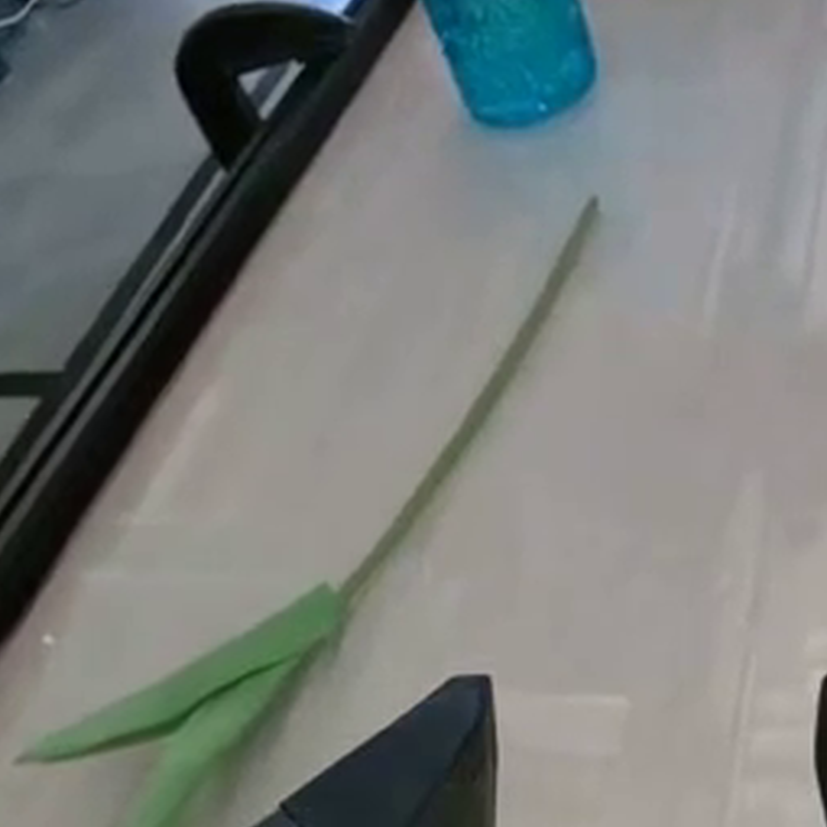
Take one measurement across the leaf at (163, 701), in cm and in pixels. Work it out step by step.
Physical size ≈ 9.0 cm
Opposite edges: (58, 761), (338, 604)
Apparent size = √((338 − 58)² + (761 − 604)²) = 321 px
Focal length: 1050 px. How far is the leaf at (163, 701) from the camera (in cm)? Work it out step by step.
Depth = focal length × physical size ÷ apparent size = 1050 × 9.0 ÷ 321 = 29.4 cm
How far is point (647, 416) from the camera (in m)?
0.331
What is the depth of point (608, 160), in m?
0.424
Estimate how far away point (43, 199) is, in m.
2.632
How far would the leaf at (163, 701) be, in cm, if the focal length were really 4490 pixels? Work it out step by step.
Depth = focal length × physical size ÷ apparent size = 4490 × 9.0 ÷ 321 = 125.9 cm
